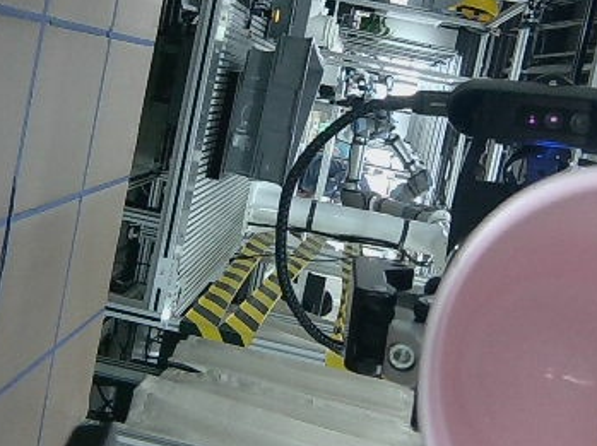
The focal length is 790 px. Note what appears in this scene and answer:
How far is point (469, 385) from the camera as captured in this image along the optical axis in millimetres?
230

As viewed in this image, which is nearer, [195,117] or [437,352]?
[437,352]

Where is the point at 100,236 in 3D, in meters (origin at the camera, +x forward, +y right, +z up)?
(1.310, -0.326, -0.022)

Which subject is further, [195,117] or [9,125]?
[195,117]

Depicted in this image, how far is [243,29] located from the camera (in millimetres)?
2117

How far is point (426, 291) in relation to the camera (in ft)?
0.915

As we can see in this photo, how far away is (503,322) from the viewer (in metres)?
0.247

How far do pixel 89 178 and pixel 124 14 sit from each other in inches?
9.95

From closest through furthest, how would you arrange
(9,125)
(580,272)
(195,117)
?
(580,272) → (9,125) → (195,117)

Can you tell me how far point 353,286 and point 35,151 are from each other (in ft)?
2.609

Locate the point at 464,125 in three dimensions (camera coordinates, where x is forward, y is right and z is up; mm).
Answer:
(345, 73, 43)

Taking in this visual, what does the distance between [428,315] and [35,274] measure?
3.027 ft

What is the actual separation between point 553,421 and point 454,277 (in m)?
0.052

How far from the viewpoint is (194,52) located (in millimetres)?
1946

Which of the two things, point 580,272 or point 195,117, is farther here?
point 195,117

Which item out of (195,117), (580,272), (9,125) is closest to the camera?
(580,272)

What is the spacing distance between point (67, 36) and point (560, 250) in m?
0.889

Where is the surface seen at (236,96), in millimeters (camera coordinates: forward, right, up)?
(2070, -162, 334)

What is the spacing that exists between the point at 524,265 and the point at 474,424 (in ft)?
0.157

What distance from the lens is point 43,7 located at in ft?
2.930

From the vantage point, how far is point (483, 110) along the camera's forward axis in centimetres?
33.9

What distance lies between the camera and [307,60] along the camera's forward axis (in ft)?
6.934

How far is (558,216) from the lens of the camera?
18.3 cm
